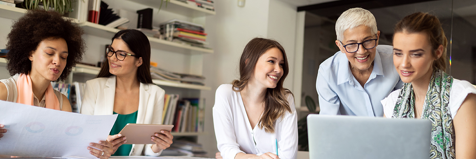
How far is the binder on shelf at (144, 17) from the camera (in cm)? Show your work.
Endpoints: (147, 7), (147, 29)
Real size ~ 17.7 cm
Apparent size = 29 - 7 = 22 px
Focal length ~ 320 px
Distance = focal length * real size / apparent size = 320 * 17.7 / 22 = 257.5 cm
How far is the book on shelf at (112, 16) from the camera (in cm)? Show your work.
Endpoints: (101, 1), (128, 22)
Real size ~ 26.3 cm
Apparent size = sqrt((128 - 101)**2 + (22 - 1)**2) = 34 px
Distance = focal length * real size / apparent size = 320 * 26.3 / 34 = 247.5 cm
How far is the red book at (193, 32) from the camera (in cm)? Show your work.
Endpoints: (176, 29), (207, 34)
Real size ~ 27.9 cm
Apparent size = sqrt((207 - 176)**2 + (34 - 29)**2) = 31 px
Distance = focal length * real size / apparent size = 320 * 27.9 / 31 = 288.0 cm
